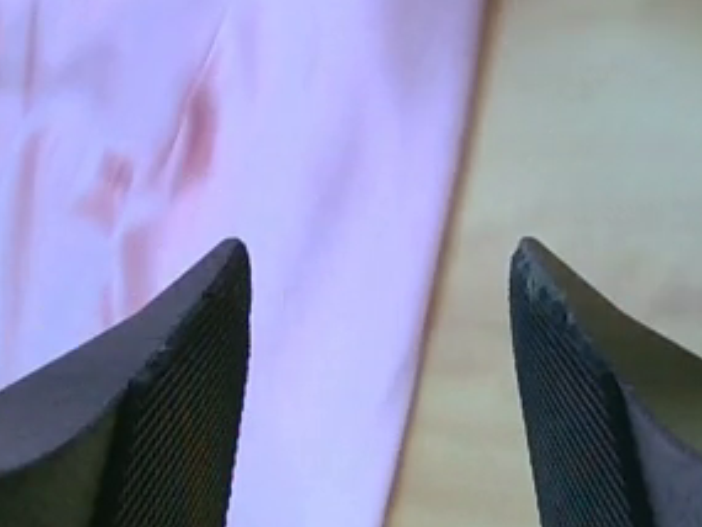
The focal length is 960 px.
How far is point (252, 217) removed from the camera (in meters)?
0.279

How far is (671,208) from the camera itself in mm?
211

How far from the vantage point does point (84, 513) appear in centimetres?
7.1

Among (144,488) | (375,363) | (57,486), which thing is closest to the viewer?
(57,486)

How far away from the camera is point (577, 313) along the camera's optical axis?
0.109 metres

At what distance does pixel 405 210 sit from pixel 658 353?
0.500 feet

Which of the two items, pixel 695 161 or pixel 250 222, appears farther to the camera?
pixel 250 222

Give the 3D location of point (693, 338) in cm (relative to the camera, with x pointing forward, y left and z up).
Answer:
(22.2, -7.9, -1.7)

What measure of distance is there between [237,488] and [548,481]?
241 millimetres

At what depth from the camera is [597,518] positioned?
9.3 centimetres

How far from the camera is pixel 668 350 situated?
0.323ft

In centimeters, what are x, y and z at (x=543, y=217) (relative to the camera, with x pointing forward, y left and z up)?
(23.1, -4.7, 1.1)

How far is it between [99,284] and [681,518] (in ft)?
0.956

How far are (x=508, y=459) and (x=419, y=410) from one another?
29 millimetres

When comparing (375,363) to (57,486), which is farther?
(375,363)

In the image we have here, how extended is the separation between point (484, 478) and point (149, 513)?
0.673ft

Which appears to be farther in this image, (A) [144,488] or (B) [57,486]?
(A) [144,488]

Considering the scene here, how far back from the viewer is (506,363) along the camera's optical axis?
259mm

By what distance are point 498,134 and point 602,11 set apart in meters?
0.041

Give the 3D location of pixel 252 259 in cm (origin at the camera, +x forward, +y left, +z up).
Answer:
(28.7, 2.9, 0.2)

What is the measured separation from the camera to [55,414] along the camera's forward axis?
8.3cm

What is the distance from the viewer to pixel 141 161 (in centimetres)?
29.0

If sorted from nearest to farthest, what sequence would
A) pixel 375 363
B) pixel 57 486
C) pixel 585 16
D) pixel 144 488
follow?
pixel 57 486, pixel 144 488, pixel 585 16, pixel 375 363
